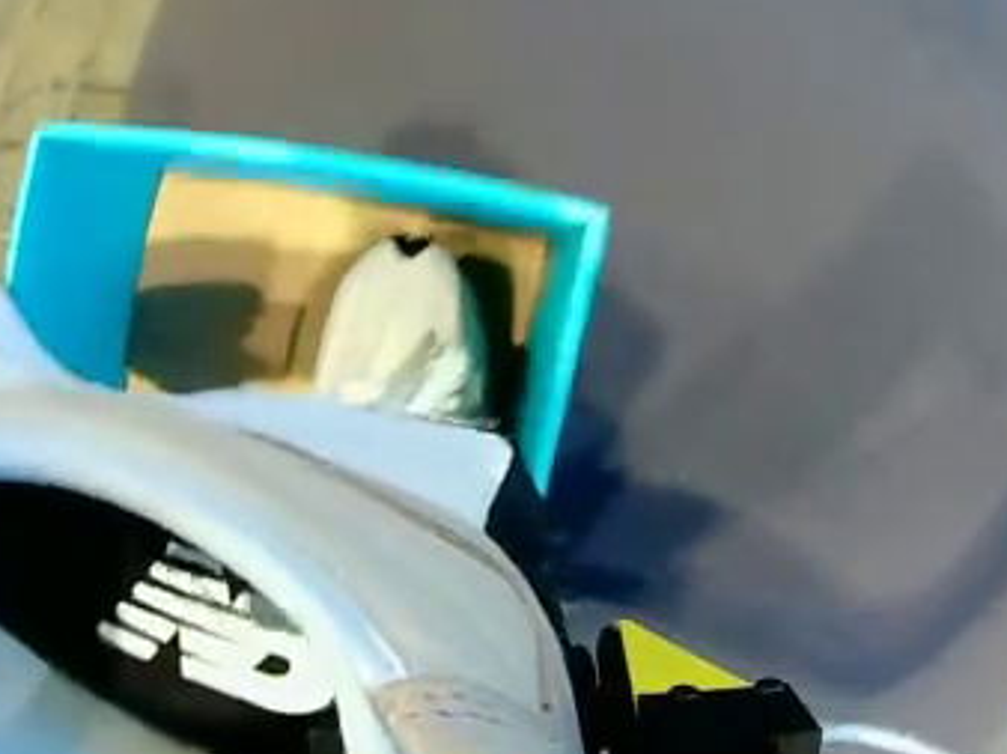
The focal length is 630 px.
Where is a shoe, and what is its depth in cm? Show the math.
Pixel: (403, 341)
Opposite edges: (331, 310), (484, 337)
Size in pixels = sqrt((484 - 331)^2 + (337 - 310)^2) = 155 px
True size ≈ 8.7 cm
Depth = focal length * true size / size in pixels = 630 * 8.7 / 155 = 35.4 cm
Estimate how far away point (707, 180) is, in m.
0.41
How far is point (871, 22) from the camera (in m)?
0.40
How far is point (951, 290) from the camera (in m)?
0.45
